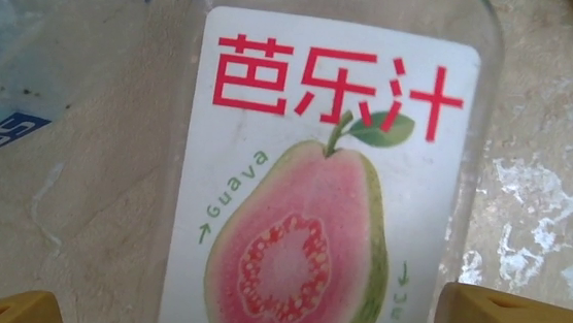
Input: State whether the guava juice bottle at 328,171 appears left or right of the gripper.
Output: Right, as far as I can tell.
